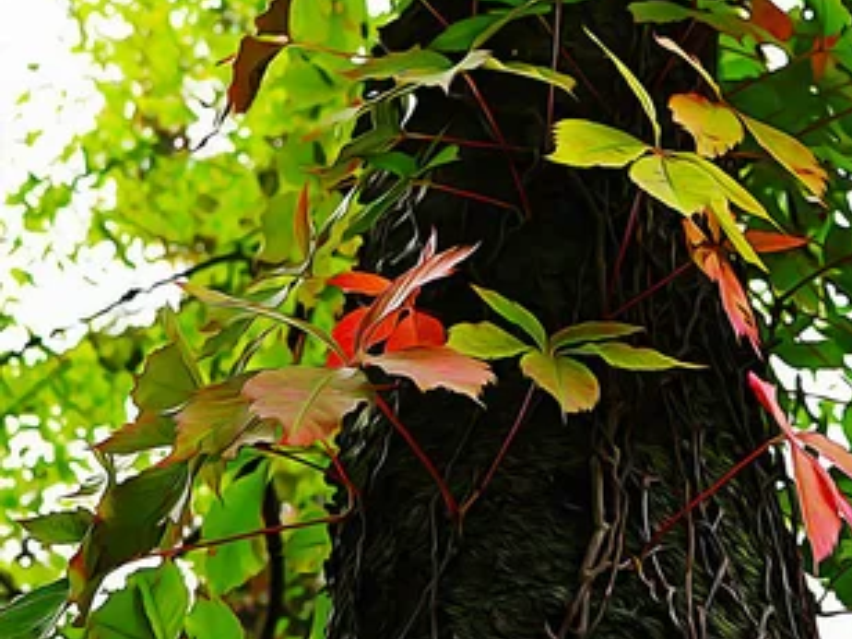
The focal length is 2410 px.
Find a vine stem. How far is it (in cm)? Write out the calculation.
Position in the image: (704, 496)
Edge pixels: (634, 557), (778, 435)
Size in the image = sqrt((778 - 634)**2 + (557 - 435)**2) = 189 px
True size ~ 11.9 cm
Distance = focal length * true size / size in the image = 2410 * 11.9 / 189 = 151.7 cm
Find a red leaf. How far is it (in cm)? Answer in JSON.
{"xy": [817, 479], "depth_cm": 140.2}
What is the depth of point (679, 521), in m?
1.56
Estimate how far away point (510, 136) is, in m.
1.75
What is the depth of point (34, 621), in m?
1.45
